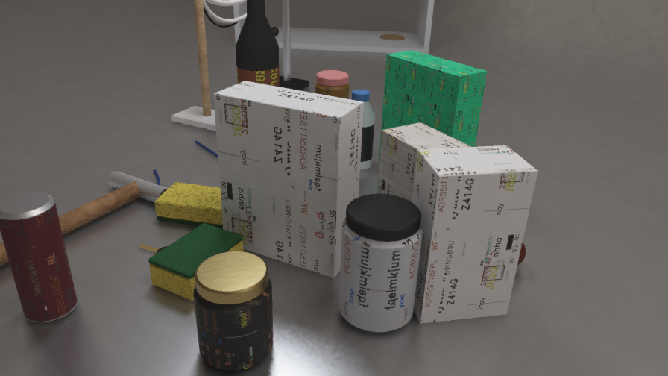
Q1. Can you tell how far the surface at (x=376, y=4) is from the camera?
A1. 270.5 centimeters

Q2. What's the distance between the jar located at (x=379, y=262) and the surface at (x=548, y=163)?
A2. 59.8 centimeters

Q3. How much distance lies between the box located at (x=288, y=171) and the sponge located at (x=188, y=256), point to point?
A3. 15.3 centimeters

Q4. Compared to the sponge located at (x=188, y=256), how much farther from the lens is the surface at (x=144, y=145)?
A4. 38.4 centimeters

Q5. How much distance separates the camera from the can located at (x=37, y=256)?
A5. 54.4 centimeters

Q6. Depth reading at the jar located at (x=379, y=262)?
A6. 53.7 centimeters

